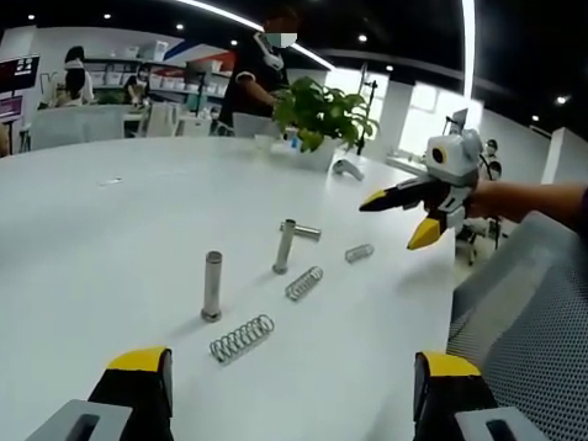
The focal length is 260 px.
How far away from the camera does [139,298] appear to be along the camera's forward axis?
0.187 meters

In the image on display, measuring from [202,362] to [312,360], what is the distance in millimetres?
80

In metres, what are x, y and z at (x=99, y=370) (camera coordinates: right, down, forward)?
(-0.129, 0.096, 0.114)

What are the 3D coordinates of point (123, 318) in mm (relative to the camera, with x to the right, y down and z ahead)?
(-134, 75, 162)

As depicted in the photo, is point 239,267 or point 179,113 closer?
point 239,267

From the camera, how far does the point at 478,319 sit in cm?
24.1

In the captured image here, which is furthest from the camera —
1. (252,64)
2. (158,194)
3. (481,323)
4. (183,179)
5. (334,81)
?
(334,81)

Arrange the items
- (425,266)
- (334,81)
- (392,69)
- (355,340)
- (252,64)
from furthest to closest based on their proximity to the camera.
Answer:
(334,81) → (392,69) → (252,64) → (425,266) → (355,340)

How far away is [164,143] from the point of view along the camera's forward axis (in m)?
0.880

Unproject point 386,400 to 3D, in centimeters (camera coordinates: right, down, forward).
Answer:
(6.6, 12.8, 14.5)

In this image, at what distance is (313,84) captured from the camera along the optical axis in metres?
0.813

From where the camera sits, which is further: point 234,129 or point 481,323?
point 234,129

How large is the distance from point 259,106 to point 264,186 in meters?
1.053

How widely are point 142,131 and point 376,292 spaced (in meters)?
2.945

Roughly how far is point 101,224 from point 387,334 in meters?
0.360

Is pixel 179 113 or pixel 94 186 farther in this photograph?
pixel 179 113

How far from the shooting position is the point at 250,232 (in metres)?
0.352

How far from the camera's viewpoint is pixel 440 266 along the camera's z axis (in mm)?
378

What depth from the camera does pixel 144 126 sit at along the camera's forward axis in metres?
2.358

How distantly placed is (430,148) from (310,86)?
59.9cm

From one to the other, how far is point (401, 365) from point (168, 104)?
2.961 metres

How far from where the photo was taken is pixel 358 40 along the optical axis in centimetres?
390.5

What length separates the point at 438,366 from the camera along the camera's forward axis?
82 mm
